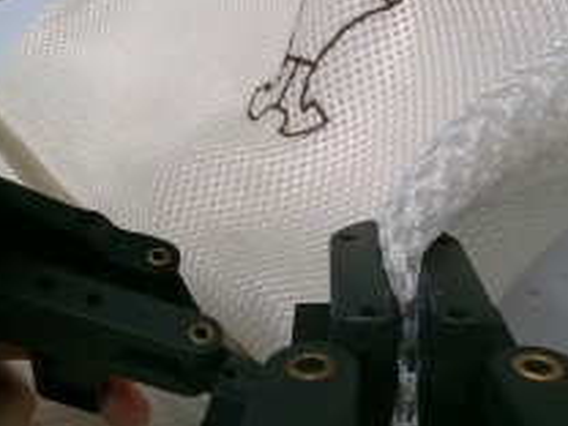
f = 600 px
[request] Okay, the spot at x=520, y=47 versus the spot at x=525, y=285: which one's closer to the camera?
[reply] spot at x=525, y=285
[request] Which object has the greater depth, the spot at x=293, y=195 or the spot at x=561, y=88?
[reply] spot at x=293, y=195
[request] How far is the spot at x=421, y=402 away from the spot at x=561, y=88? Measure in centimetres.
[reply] 6.0
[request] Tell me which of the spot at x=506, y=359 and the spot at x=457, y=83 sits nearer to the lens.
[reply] spot at x=506, y=359
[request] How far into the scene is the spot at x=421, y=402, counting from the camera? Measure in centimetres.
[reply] 8.4
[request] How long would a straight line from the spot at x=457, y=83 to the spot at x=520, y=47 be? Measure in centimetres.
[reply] 2.3
